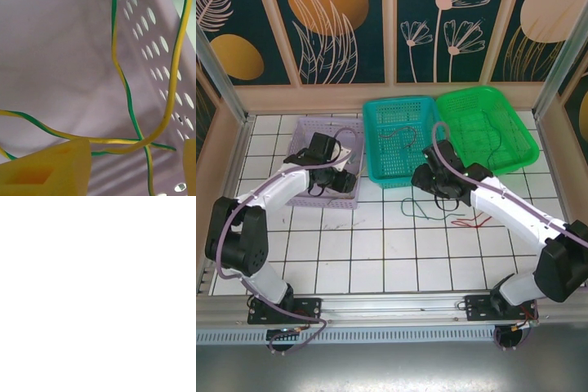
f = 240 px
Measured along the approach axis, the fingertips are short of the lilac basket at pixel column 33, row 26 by 9.6cm.
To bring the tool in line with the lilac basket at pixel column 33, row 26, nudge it left.
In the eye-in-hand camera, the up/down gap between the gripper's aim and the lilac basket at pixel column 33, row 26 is 2.0cm up.
